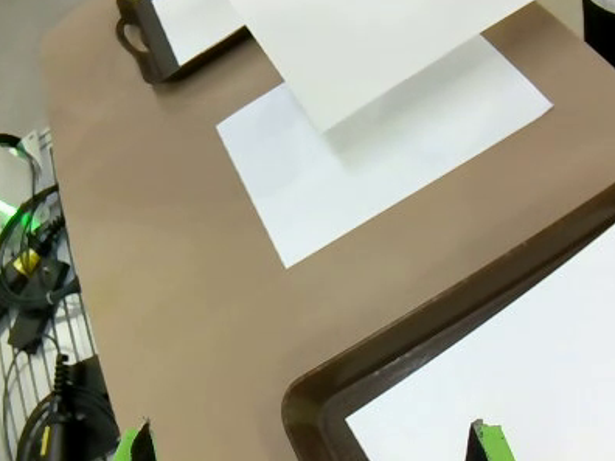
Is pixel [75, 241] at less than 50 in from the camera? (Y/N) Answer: Y
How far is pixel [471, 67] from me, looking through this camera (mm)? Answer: Maybe 542 mm.
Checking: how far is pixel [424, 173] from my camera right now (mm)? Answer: 507 mm from the camera.
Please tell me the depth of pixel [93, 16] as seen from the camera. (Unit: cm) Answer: 85.8 cm from the camera.
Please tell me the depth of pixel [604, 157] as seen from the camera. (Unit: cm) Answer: That's 45.0 cm.
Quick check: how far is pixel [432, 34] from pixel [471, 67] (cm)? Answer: The distance is about 12.6 cm.
